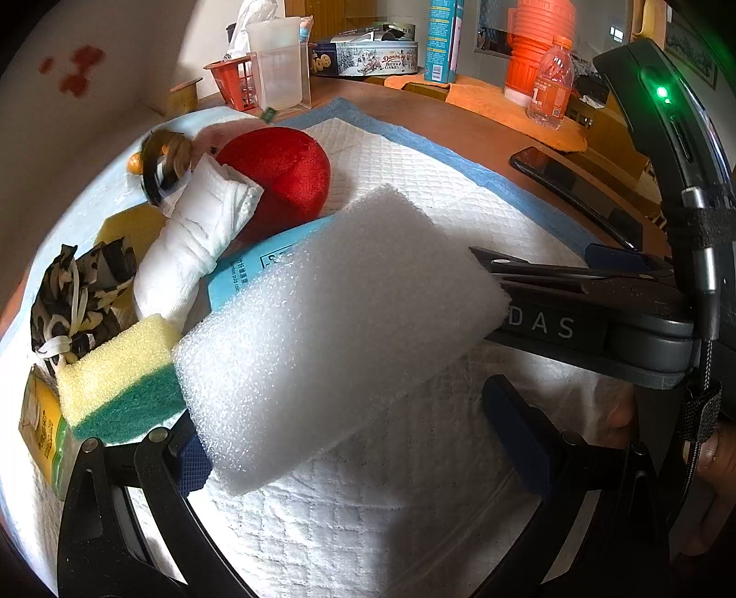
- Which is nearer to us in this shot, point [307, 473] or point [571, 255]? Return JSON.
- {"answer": "point [307, 473]"}
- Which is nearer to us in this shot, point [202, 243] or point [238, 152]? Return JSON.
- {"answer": "point [202, 243]"}
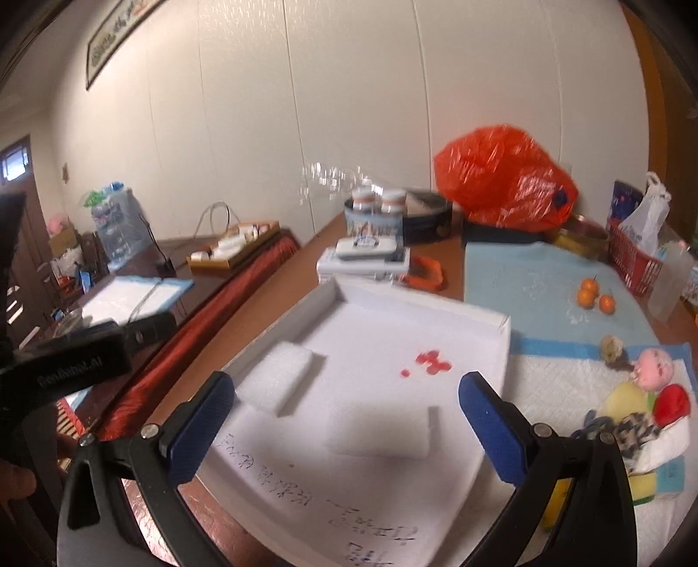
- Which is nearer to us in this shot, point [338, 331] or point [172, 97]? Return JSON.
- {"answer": "point [338, 331]"}
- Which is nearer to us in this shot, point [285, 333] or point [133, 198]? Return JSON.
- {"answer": "point [285, 333]"}
